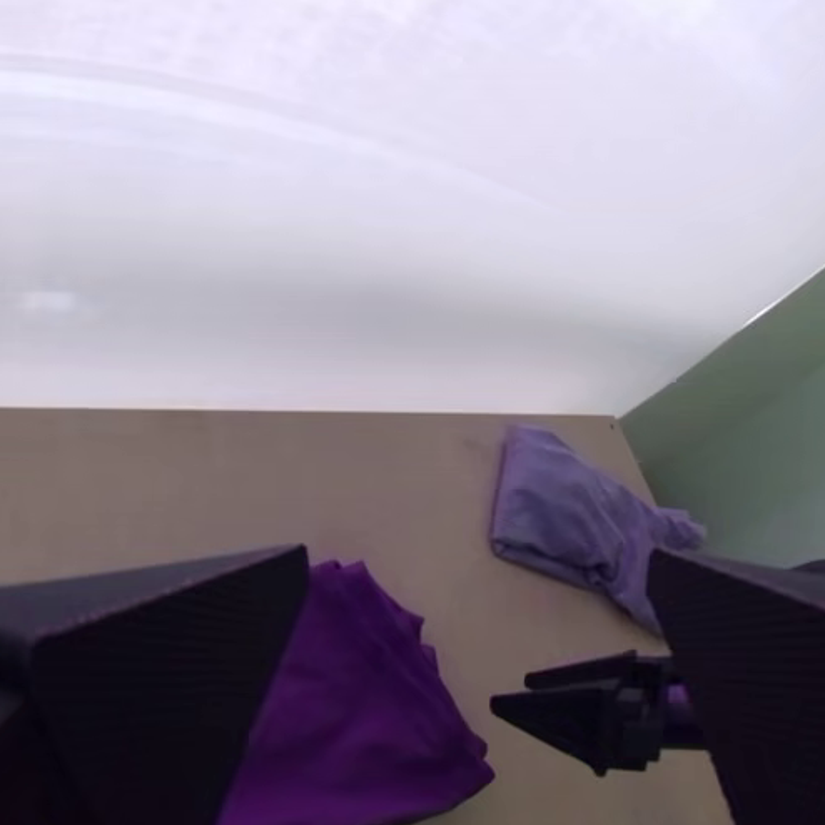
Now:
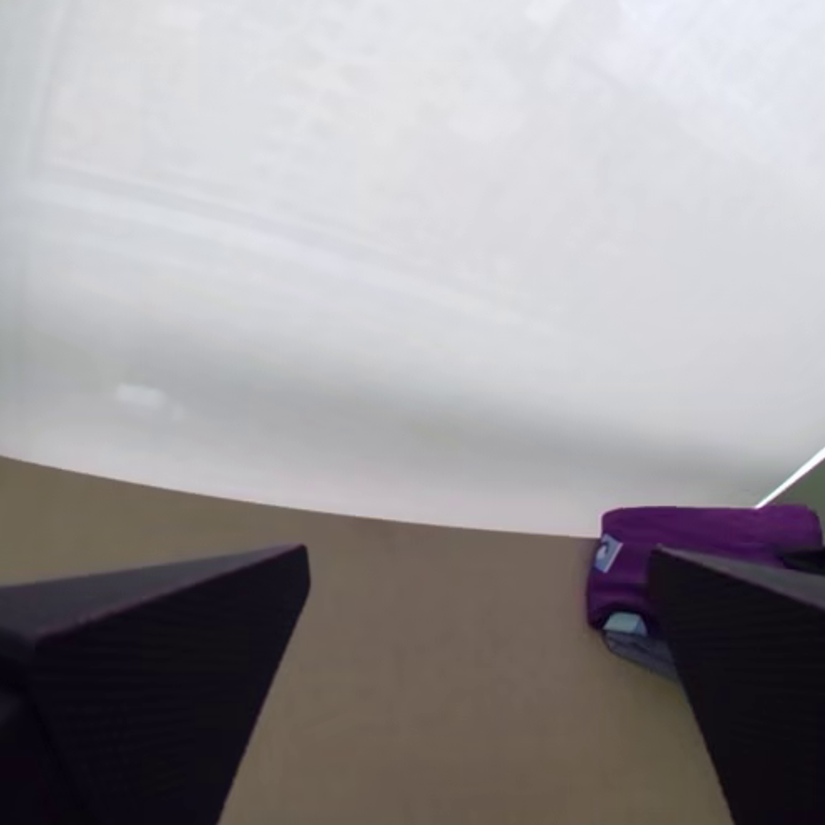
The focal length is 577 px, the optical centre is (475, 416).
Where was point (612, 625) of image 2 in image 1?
[504, 533]
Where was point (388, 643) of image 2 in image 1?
hidden
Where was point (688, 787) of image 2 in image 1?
hidden
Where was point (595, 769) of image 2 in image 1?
[483, 710]
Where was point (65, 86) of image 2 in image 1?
out of view
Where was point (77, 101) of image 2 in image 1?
out of view
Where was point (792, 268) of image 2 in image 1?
[719, 76]
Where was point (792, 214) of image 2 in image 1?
[719, 3]
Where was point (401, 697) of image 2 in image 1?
hidden
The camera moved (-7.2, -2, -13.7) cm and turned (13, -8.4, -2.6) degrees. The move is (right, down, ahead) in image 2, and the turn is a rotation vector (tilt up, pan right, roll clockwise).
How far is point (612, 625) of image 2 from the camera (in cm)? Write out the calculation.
Match in image 1: (504, 533)
Lens distortion: too large to triangulate
Depth ≈ 66.1 cm
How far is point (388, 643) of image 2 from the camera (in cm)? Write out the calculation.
Match in image 1: hidden, so can't triangulate
Depth ≈ 50.6 cm
